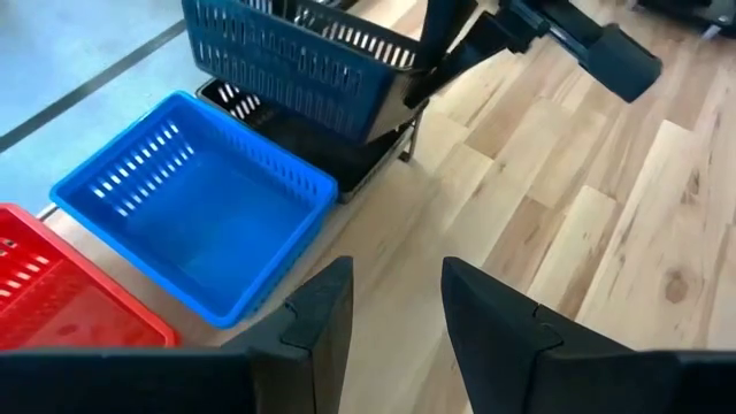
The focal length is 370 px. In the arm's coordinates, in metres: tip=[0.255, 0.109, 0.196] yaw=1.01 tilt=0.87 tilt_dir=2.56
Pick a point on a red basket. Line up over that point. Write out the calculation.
Red basket: at (67, 308)
Going straight down, the gripper lands at: (377, 369)
Gap right in the image ≈ -0.236 m
Gap up in the image ≈ 0.037 m
Image right, in the arm's axes = (cos(yaw), sin(yaw)) = (cos(1.01), sin(1.01)) = (0.532, 0.847)
Image up, in the arm's axes = (-sin(yaw), cos(yaw)) = (-0.847, 0.532)
Move = gap right × image right + gap up × image up = -0.236 × (0.532, 0.847) + 0.037 × (-0.847, 0.532) = (-0.157, -0.180) m
Goal = tip + move = (0.255, 0.109) + (-0.157, -0.180) = (0.098, -0.071) m
Length of the move = √((-0.157)² + (-0.180)²) = 0.239 m
Already lined up (within 0.02 m)? 0.239 ≥ 0.02, so no
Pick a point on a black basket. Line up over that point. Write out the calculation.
Black basket: at (326, 63)
Going straight down, the gripper lands at: (377, 369)
Gap right in the image ≈ -0.037 m
Gap up in the image ≈ 0.161 m
Image right, in the arm's axes = (cos(yaw), sin(yaw)) = (cos(1.01), sin(1.01)) = (0.532, 0.847)
Image up, in the arm's axes = (-sin(yaw), cos(yaw)) = (-0.847, 0.532)
Move = gap right × image right + gap up × image up = -0.037 × (0.532, 0.847) + 0.161 × (-0.847, 0.532) = (-0.156, 0.054) m
Goal = tip + move = (0.255, 0.109) + (-0.156, 0.054) = (0.099, 0.163) m
Length of the move = √((-0.156)² + 0.054²) = 0.165 m
Already lined up (within 0.02 m)? 0.165 ≥ 0.02, so no
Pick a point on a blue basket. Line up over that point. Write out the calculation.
Blue basket: at (200, 200)
Going straight down, the gripper lands at: (377, 369)
Gap right in the image ≈ -0.148 m
Gap up in the image ≈ 0.123 m
Image right, in the arm's axes = (cos(yaw), sin(yaw)) = (cos(1.01), sin(1.01)) = (0.532, 0.847)
Image up, in the arm's axes = (-sin(yaw), cos(yaw)) = (-0.847, 0.532)
Move = gap right × image right + gap up × image up = -0.148 × (0.532, 0.847) + 0.123 × (-0.847, 0.532) = (-0.183, -0.060) m
Goal = tip + move = (0.255, 0.109) + (-0.183, -0.060) = (0.072, 0.049) m
Length of the move = √((-0.183)² + (-0.060)²) = 0.193 m
Already lined up (within 0.02 m)? 0.193 ≥ 0.02, so no
